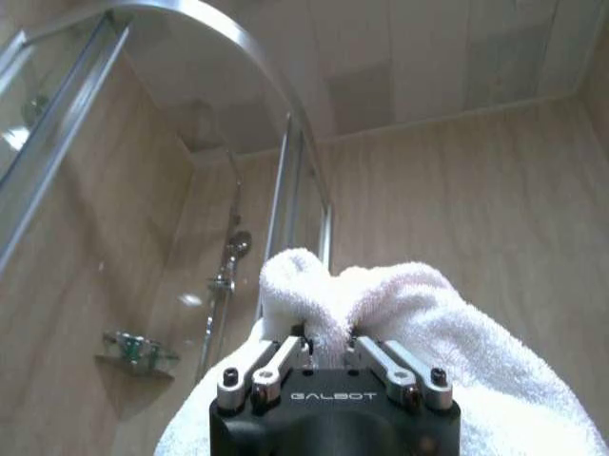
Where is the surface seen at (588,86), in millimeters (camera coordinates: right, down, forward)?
(1187, -458, 1293)

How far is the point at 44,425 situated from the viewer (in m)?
1.036

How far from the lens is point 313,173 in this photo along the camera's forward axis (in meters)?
1.301

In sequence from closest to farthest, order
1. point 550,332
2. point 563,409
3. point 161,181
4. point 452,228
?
point 563,409 → point 550,332 → point 452,228 → point 161,181

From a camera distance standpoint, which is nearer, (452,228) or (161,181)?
(452,228)

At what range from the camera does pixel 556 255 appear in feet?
3.656

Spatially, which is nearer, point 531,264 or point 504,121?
point 531,264

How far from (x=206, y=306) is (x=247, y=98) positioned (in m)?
0.776

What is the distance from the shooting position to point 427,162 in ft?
4.652

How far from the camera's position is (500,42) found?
1258mm

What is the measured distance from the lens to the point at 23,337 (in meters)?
1.003

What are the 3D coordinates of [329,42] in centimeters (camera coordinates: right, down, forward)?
(9.8, -60.5, 130.7)

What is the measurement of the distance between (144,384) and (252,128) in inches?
40.98

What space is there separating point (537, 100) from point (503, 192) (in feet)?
1.395

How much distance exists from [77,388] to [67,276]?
31.4 cm

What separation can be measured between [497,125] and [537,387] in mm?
1492

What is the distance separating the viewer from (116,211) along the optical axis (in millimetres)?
1344

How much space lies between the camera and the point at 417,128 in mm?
1512

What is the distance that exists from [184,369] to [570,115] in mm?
1863

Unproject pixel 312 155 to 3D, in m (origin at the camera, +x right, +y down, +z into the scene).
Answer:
(0.024, -0.232, 1.239)

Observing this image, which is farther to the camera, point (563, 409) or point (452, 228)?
point (452, 228)

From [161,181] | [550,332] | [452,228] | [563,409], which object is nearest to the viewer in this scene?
[563,409]

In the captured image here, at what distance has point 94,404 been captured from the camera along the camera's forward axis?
1.196m
